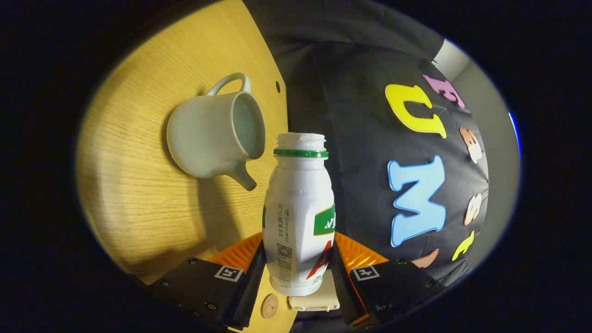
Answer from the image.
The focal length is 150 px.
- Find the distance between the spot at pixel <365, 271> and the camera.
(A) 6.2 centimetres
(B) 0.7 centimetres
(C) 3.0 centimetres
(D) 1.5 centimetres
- (A)
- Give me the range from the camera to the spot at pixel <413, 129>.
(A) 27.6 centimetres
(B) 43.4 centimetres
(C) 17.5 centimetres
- (B)
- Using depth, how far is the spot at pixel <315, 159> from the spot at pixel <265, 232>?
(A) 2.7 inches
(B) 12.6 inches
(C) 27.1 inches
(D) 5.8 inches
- (A)
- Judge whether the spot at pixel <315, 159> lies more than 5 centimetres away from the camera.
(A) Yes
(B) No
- (A)
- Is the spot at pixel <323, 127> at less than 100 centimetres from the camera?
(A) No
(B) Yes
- (B)
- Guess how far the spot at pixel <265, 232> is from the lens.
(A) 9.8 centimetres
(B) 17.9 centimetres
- (A)
